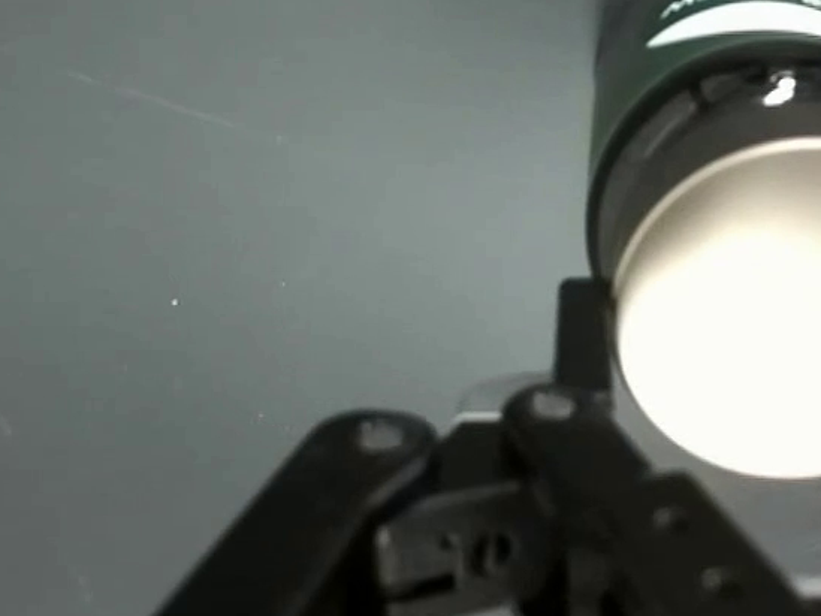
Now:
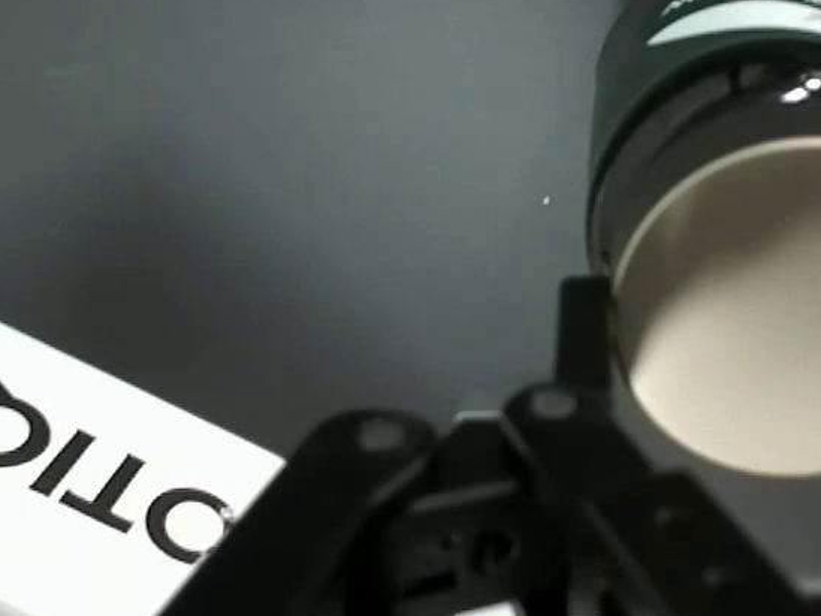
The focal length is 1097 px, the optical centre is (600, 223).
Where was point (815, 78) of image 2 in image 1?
moved
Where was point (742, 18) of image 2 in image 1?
moved
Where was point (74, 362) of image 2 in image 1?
out of view
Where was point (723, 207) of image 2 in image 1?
moved
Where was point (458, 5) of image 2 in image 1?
out of view
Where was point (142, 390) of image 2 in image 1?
out of view
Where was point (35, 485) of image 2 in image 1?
out of view
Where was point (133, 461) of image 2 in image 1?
out of view
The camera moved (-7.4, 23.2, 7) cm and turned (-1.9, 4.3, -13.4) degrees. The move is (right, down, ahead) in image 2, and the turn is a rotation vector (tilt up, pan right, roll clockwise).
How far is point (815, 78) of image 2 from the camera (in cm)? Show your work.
Same point in image 1: it moved, so can't triangulate
Depth ≈ 17.2 cm
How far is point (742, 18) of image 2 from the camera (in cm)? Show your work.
Same point in image 1: it moved, so can't triangulate
Depth ≈ 19.9 cm
